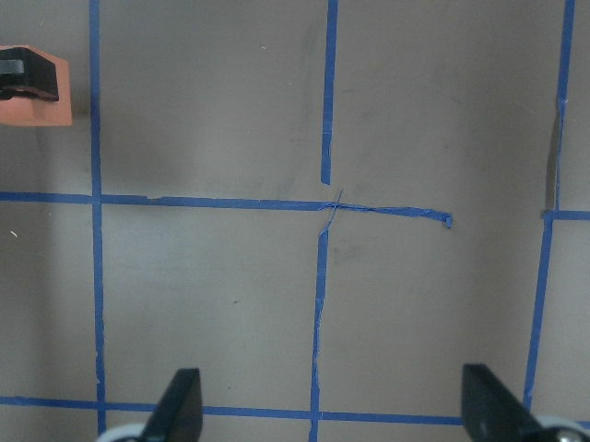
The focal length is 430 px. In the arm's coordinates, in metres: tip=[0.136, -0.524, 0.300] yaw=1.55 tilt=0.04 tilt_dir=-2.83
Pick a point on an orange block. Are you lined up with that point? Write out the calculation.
Orange block: at (19, 110)
Going straight down, the gripper lands at: (314, 258)
Offset right in the image ≈ -0.264 m
Offset up in the image ≈ 0.150 m
Image right, in the arm's axes = (cos(yaw), sin(yaw)) = (cos(1.55), sin(1.55)) = (0.021, 1.000)
Image up, in the arm's axes = (-sin(yaw), cos(yaw)) = (-1.000, 0.021)
Move = offset right * image right + offset up * image up = -0.264 * (0.021, 1.000) + 0.150 * (-1.000, 0.021) = (-0.156, -0.261) m
Target = tip + move = (0.136, -0.524) + (-0.156, -0.261) = (-0.020, -0.785) m
Distance to move = sqrt((-0.156)^2 + (-0.261)^2) = 0.304 m
Lined up (within 0.02 m)? 0.304 >= 0.02, so no
